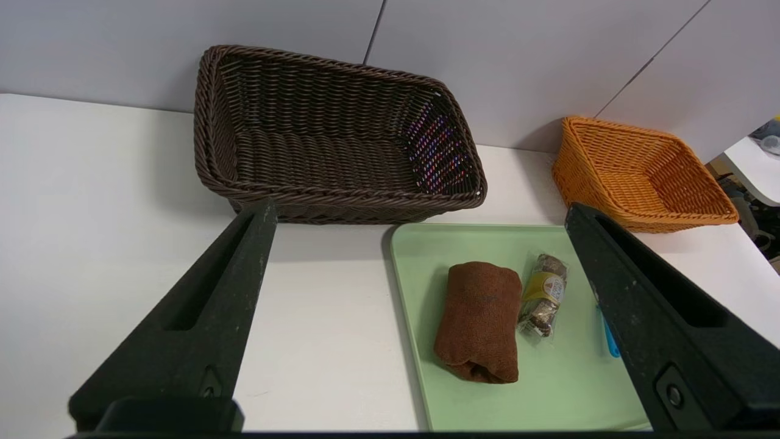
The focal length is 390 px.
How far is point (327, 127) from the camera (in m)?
0.518
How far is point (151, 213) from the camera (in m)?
0.397
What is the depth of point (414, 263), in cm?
46.7
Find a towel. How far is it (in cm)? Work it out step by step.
Position in the image: (479, 320)
Endpoints: (475, 367), (480, 261)
Apparent size = sqrt((480 - 475)^2 + (367 - 261)^2) = 106 px
Physical size: about 11.1 cm
Distance from the camera = focal length * physical size / apparent size = 390 * 11.1 / 106 = 40.8 cm
